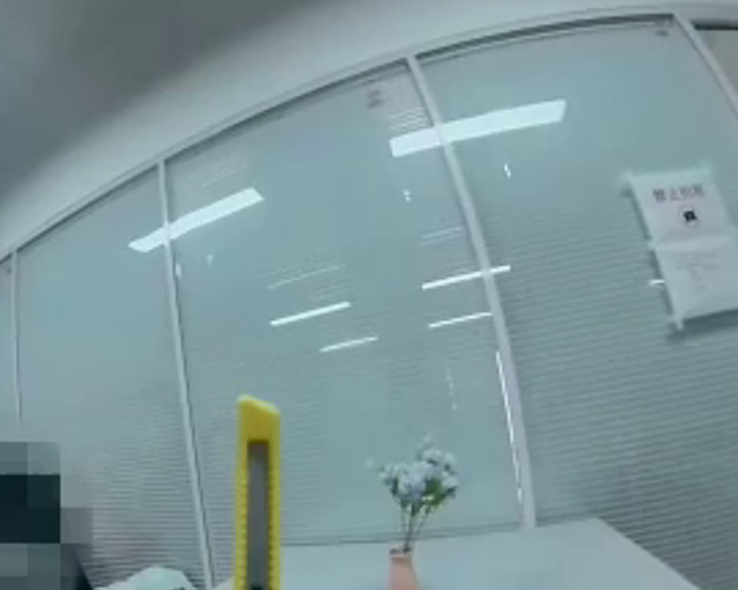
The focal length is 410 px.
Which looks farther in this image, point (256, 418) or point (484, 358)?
point (484, 358)

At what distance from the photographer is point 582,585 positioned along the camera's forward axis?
2.117ft

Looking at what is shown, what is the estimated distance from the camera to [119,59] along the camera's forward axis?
6.777 feet

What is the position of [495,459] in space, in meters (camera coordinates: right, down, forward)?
(0.389, 0.460, 1.176)

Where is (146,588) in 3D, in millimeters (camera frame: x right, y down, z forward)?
(-762, 1037, 1077)

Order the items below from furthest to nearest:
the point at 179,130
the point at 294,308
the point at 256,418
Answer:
the point at 179,130
the point at 294,308
the point at 256,418

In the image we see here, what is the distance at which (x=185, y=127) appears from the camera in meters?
1.800

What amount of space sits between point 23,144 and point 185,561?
274.2cm

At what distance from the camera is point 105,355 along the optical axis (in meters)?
1.550

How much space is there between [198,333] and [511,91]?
1431 millimetres

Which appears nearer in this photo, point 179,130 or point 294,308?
point 294,308

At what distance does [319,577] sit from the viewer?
866 millimetres

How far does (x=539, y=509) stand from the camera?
111.0 centimetres

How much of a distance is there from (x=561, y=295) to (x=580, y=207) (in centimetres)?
29.6

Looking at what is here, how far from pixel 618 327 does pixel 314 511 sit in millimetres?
1097

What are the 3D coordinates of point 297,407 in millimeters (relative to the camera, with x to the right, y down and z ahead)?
(-229, 368, 1328)

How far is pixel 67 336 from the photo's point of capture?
1.633m

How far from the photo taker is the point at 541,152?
4.682ft

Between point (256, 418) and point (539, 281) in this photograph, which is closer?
point (256, 418)

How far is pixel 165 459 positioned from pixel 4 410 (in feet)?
4.009

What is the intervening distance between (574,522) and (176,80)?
241.7 centimetres

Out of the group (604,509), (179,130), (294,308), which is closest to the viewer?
(604,509)

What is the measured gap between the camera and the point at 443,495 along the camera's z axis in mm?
647
